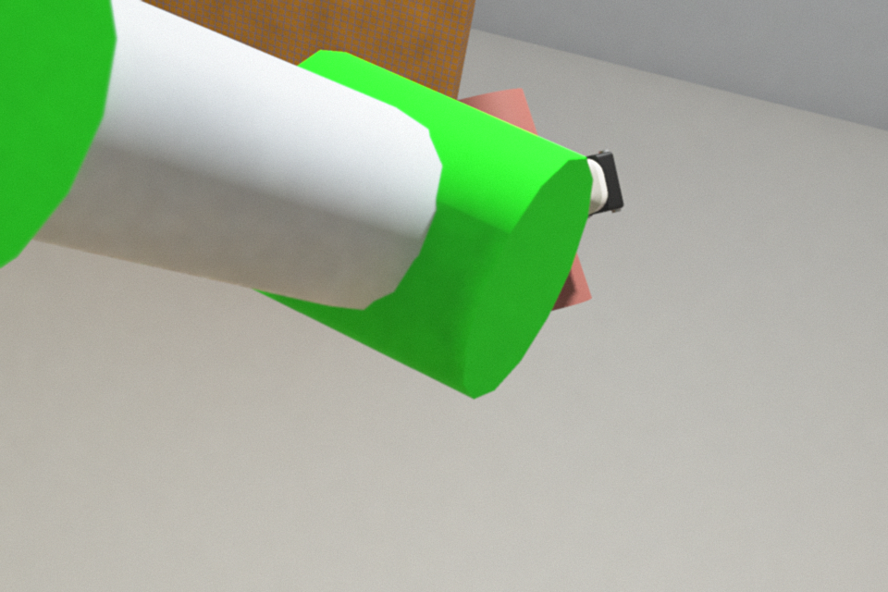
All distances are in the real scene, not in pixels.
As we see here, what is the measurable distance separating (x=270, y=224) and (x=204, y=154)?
37 mm

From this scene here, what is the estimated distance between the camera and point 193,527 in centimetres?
205.3

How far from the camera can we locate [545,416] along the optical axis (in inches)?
91.41

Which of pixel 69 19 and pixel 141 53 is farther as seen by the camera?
pixel 141 53

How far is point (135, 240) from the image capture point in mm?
409

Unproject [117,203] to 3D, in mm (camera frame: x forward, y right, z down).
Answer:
(390, -78, -22)

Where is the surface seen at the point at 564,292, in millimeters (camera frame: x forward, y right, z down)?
(774, 57, -2)

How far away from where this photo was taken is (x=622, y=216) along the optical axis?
2751mm

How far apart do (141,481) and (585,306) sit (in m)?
0.78

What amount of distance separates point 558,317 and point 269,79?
2.09m

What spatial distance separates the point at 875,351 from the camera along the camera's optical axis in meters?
2.56

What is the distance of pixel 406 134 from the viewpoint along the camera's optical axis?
48.8cm

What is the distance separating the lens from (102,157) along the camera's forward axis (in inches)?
14.82

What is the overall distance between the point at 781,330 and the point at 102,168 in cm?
227.5

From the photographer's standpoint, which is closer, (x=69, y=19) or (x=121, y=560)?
(x=69, y=19)

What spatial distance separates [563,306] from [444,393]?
1.56m

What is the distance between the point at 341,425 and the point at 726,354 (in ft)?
2.07

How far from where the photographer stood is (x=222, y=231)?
0.42m

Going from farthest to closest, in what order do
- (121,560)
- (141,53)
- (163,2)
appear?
(163,2), (121,560), (141,53)

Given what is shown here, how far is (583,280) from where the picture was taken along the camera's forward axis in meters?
0.79

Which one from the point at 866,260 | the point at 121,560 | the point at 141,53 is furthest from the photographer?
the point at 866,260

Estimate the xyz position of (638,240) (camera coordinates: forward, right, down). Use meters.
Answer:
(2.702, 0.321, -0.091)
